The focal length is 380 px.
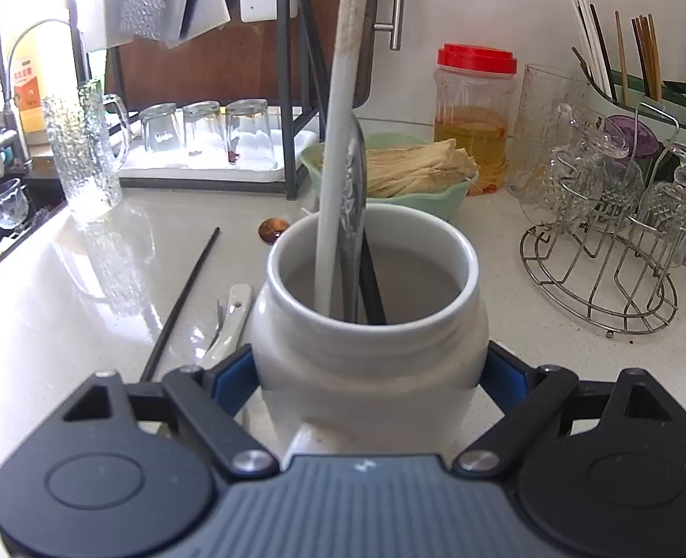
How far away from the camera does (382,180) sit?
1.041ft

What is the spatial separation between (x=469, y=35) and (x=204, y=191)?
0.39 m

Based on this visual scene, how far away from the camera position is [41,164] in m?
0.60

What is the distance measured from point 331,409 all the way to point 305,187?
0.38 m

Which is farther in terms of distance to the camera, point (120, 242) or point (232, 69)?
point (232, 69)

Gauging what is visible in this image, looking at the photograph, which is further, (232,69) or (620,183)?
(232,69)

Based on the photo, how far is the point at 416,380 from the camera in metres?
0.09

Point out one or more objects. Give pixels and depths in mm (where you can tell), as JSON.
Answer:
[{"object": "metal spoon", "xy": [353, 206]}, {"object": "white-handled utensil", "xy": [228, 320], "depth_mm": 275}, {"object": "wire glass rack", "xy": [606, 268]}, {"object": "pale speckled countertop", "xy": [74, 310], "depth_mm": 281}, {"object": "black dish rack", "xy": [288, 65], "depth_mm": 329}, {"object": "black chopstick", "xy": [182, 299], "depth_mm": 293}]

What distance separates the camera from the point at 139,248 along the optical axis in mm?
350

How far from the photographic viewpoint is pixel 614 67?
0.36m

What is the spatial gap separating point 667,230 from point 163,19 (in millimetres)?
568

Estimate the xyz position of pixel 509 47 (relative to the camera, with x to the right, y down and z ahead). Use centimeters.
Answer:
(21.1, -29.5, 39.5)

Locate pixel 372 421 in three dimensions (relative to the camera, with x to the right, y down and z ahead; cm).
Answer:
(0.7, 3.6, 9.2)

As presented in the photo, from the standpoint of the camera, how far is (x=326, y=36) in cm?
39.0

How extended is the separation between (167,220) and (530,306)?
37.1 centimetres

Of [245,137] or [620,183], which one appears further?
[245,137]

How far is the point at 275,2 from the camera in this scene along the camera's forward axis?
297mm

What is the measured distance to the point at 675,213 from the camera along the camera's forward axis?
0.25 m
